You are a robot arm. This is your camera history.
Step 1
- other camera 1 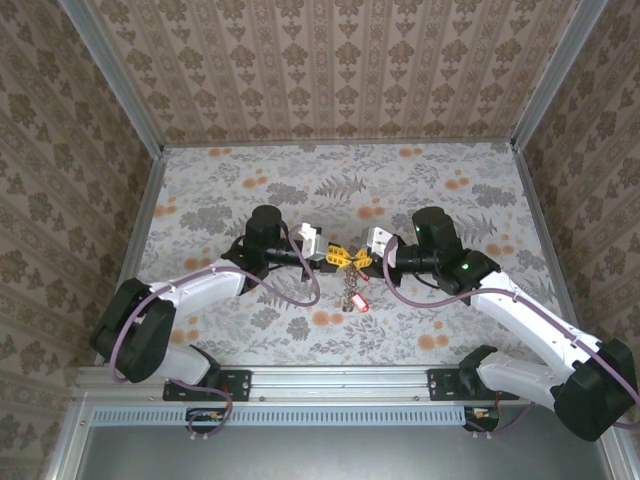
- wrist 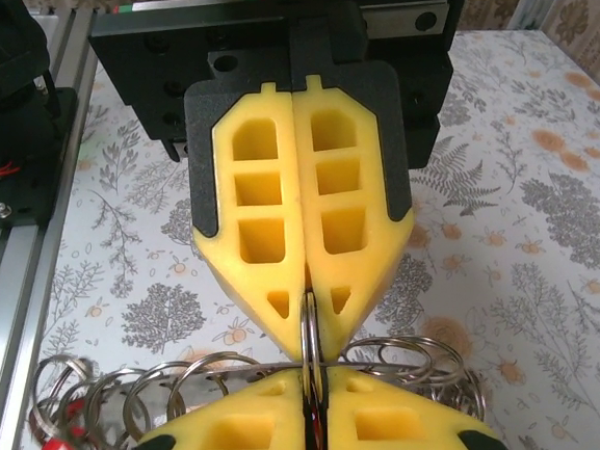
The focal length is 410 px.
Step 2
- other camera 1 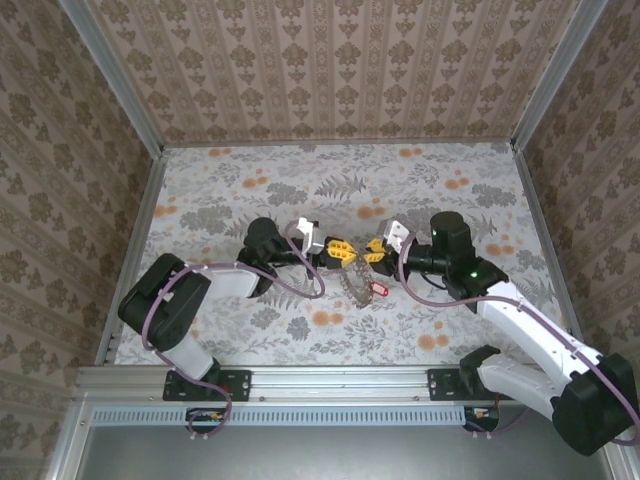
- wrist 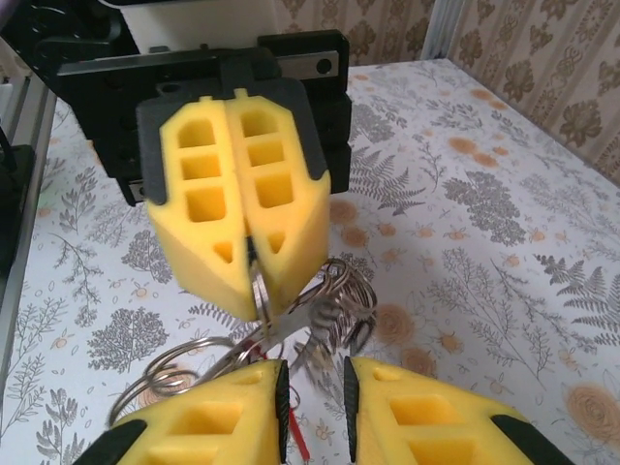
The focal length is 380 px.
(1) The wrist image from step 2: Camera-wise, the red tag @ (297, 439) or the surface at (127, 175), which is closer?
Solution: The surface at (127, 175), I think.
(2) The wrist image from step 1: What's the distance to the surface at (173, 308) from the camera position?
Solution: Estimated at 0.326m.
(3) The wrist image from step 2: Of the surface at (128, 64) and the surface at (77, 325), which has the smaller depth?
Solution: The surface at (128, 64) is the nearer one.
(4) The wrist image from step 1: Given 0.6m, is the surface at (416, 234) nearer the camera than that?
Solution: Yes.
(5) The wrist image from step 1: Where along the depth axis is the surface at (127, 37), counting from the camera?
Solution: Around 0.106m.
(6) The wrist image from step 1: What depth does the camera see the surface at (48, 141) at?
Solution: About 0.402m from the camera.
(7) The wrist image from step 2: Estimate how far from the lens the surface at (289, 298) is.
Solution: I'd estimate 0.105m.
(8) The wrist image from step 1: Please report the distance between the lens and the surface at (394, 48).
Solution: The camera is 0.127m from the surface at (394, 48).
